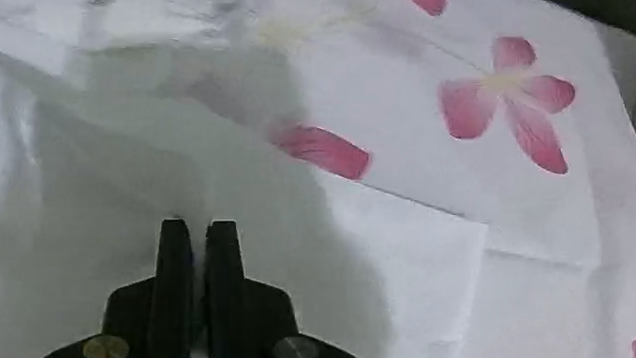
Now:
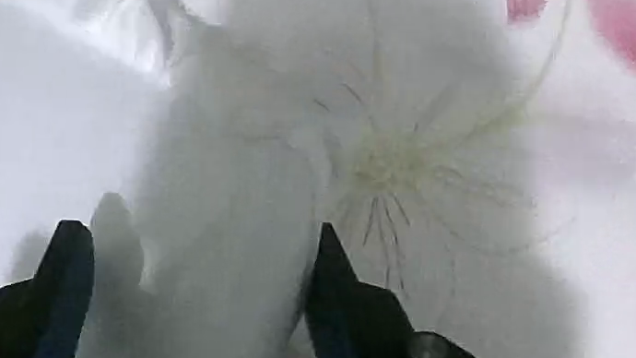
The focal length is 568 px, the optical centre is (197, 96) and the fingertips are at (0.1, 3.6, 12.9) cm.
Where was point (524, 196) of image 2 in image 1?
[353, 53]
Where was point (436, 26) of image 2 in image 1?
out of view
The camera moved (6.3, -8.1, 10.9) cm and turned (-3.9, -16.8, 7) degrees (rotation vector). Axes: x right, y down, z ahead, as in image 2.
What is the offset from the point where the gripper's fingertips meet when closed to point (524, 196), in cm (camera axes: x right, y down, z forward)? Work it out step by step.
Match in image 1: (353, 53)
Lens distortion: too large to triangulate
Depth ≈ 13.4 cm
Right of the camera ≈ 8.9 cm
Down from the camera ≈ 2.7 cm
From the fingertips = (right, down, depth) - fingertips = (8.9, 2.7, 13.4) - (0.1, 3.6, 12.9) = (8.8, -0.9, 0.5) cm
Would closing now pinch that exact spot? no
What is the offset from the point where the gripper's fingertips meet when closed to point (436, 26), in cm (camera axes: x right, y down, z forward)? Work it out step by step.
Match in image 1: out of view, so can't triangulate
Depth ≈ 17.9 cm
Right of the camera ≈ 8.1 cm
Down from the camera ≈ -2.4 cm
From the fingertips = (right, down, depth) - fingertips = (8.1, -2.4, 17.9) - (0.1, 3.6, 12.9) = (8.0, -6.0, 5.0) cm
Would closing now pinch that exact spot? no
